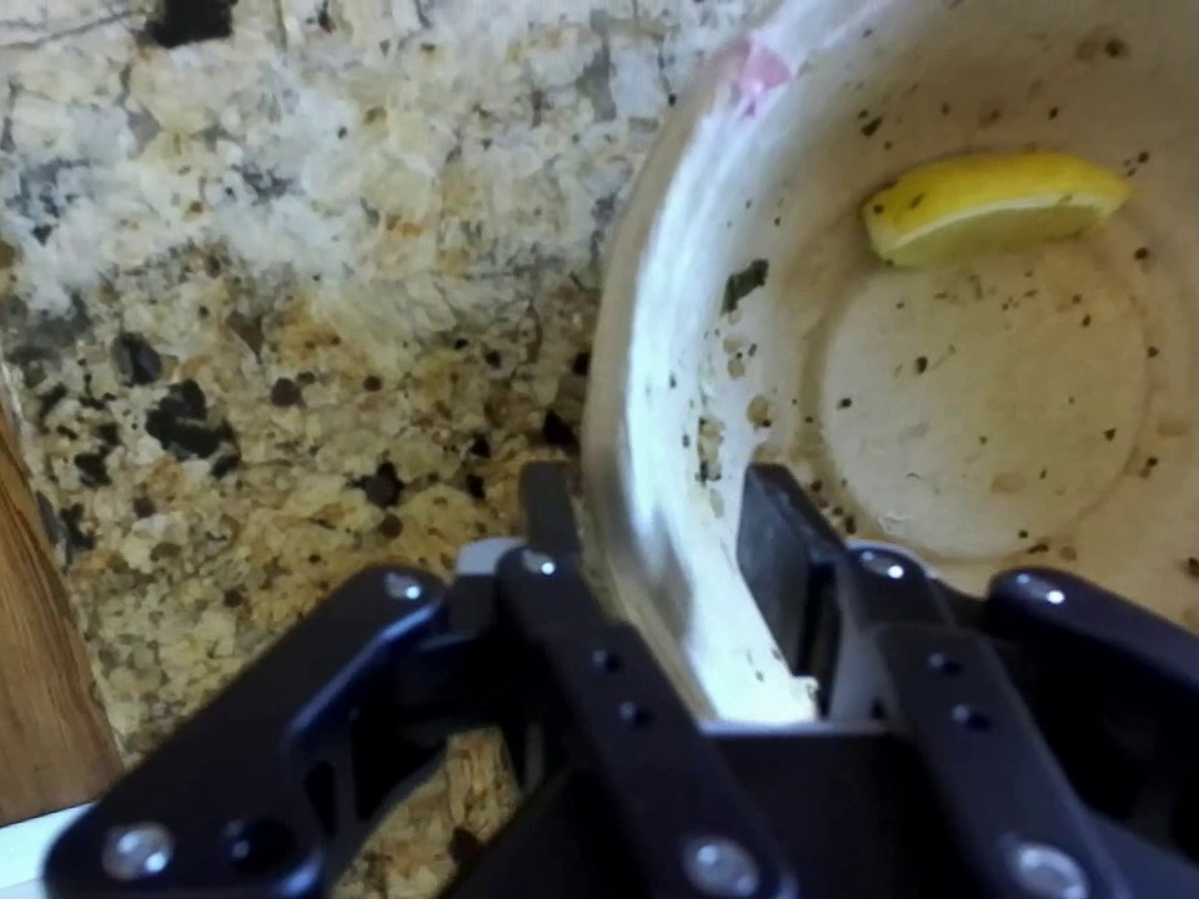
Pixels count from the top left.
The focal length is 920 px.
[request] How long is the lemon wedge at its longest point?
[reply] 0.056 meters
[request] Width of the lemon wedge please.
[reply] 0.022 meters
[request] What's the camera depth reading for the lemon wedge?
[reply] 0.202 meters
